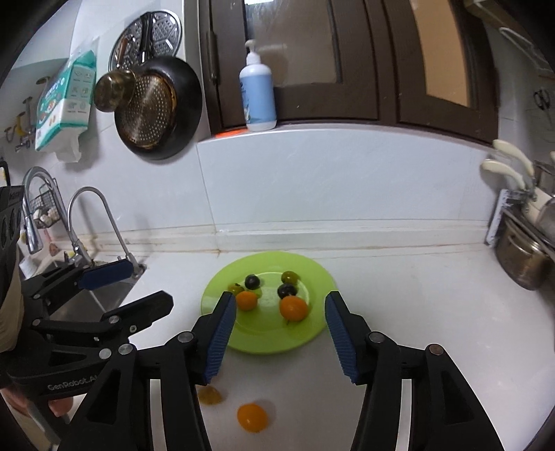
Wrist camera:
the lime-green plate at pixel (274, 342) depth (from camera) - 10.3 inches
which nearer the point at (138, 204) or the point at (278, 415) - The point at (278, 415)
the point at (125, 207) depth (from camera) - 18.2 inches
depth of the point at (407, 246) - 16.6 inches
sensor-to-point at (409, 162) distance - 13.5 inches
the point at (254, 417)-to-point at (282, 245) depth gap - 11.5 inches
